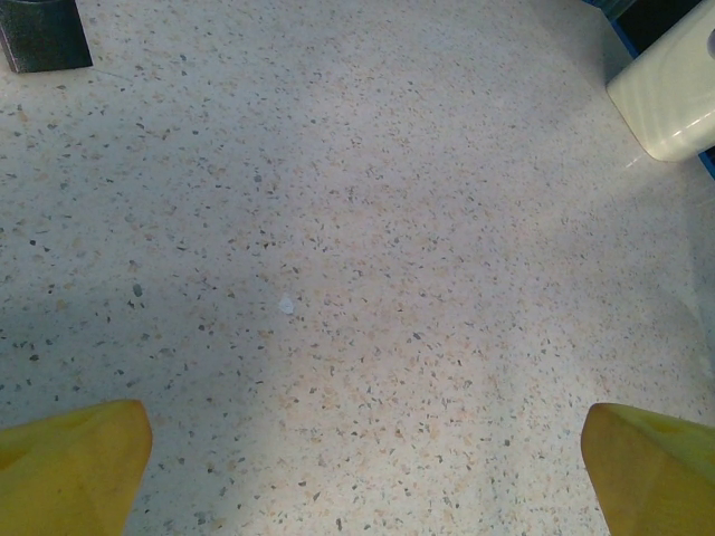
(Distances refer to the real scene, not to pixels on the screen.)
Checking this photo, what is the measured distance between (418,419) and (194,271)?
12.6 cm

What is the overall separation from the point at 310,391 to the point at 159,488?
67 mm

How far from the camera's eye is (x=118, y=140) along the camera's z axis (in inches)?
7.91

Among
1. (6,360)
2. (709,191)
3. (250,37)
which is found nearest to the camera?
(6,360)

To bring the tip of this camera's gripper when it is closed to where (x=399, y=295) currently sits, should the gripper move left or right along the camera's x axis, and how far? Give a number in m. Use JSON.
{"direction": "right", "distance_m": 0.022}

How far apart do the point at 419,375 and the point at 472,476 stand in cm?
5.4

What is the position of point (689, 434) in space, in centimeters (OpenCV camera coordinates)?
(5.6, 2.8, 7.3)

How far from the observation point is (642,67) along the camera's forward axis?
496mm

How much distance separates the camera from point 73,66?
19.7 cm

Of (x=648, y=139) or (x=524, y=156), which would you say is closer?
(x=524, y=156)

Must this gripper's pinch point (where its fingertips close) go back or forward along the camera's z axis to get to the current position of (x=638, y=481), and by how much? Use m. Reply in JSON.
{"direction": "back", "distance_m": 0.018}

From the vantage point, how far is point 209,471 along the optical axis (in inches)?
6.31

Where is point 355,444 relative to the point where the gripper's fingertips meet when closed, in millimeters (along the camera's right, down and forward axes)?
(-2, 44, 98)

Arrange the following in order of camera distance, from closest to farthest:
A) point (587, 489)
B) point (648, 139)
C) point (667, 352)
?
point (587, 489) < point (667, 352) < point (648, 139)

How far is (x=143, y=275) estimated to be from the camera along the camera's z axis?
0.180m

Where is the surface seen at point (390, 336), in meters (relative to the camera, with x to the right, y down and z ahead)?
(0.017, 0.036, 0.224)

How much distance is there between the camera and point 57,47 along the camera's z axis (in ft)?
0.623

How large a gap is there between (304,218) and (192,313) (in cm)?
7.8

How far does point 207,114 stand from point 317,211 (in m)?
0.078

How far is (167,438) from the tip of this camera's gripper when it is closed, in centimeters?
10.1

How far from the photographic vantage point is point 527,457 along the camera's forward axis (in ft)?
0.761

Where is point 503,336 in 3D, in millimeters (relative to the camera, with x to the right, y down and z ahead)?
(88, 42, 263)

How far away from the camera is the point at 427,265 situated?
0.849 feet

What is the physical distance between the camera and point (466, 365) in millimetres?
239

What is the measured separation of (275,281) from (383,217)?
0.084 metres

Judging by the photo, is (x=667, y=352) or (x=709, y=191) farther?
(x=709, y=191)
